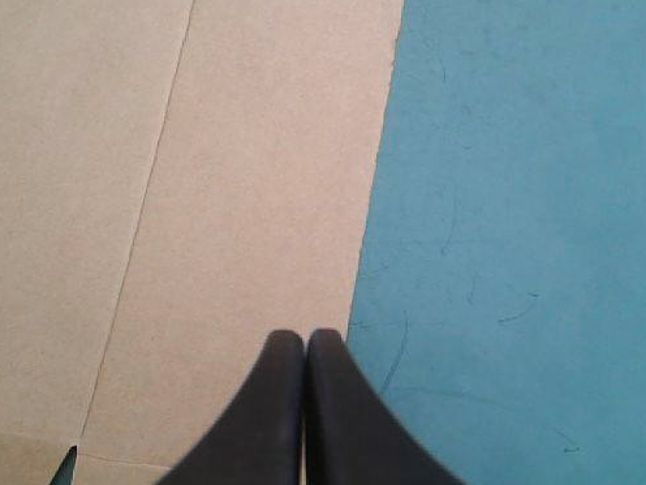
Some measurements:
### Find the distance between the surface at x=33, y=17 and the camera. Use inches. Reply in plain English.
From the viewpoint of this photo, the surface at x=33, y=17 is 11.4 in away.

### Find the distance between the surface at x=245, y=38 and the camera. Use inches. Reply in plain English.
From the viewpoint of this photo, the surface at x=245, y=38 is 11.7 in away.

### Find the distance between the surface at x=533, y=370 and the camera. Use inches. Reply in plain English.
From the viewpoint of this photo, the surface at x=533, y=370 is 11.2 in away.

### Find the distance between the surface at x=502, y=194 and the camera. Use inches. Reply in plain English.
From the viewpoint of this photo, the surface at x=502, y=194 is 11.6 in away.

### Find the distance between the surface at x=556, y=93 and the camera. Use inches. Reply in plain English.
From the viewpoint of this photo, the surface at x=556, y=93 is 12.0 in away.

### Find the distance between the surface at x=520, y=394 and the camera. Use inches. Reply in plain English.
From the viewpoint of this photo, the surface at x=520, y=394 is 11.1 in away.

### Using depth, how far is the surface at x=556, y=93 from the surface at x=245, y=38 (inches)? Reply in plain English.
As the crow flies, the surface at x=556, y=93 to the surface at x=245, y=38 is 5.8 in.

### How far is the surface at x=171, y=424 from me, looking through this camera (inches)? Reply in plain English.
The distance from the camera to the surface at x=171, y=424 comes out to 10.5 in.

